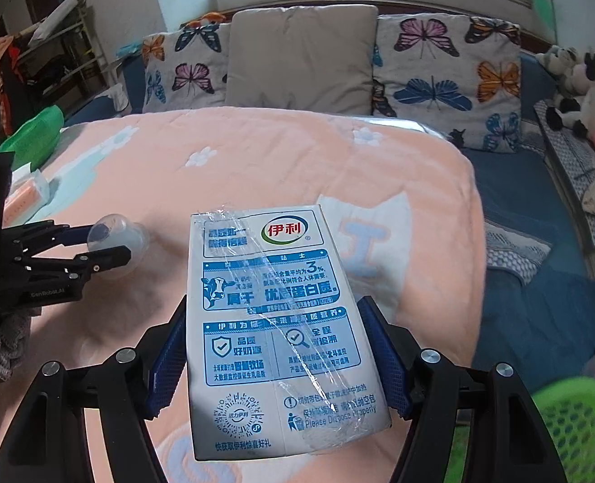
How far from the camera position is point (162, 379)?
71 mm

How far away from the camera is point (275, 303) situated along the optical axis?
0.320 ft

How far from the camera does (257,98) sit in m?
0.954

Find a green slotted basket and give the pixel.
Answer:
(578, 434)

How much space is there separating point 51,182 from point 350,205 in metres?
0.587

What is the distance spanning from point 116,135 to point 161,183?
282 mm

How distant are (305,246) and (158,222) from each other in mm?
225

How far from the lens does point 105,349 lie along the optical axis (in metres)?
0.187

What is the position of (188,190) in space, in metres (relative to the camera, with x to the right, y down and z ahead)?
(-0.127, -0.059, 0.302)

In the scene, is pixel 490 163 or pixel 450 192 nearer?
pixel 450 192

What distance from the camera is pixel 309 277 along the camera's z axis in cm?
10.5

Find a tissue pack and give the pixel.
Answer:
[27,195]

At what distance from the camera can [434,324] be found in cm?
17.8

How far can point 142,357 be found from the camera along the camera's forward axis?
7.2 centimetres

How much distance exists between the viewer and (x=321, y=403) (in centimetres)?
7.7

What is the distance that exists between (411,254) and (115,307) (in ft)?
0.873

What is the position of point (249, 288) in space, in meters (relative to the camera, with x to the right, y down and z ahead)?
(-0.017, 0.018, 0.101)

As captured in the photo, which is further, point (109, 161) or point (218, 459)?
point (109, 161)

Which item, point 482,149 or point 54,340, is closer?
point 54,340
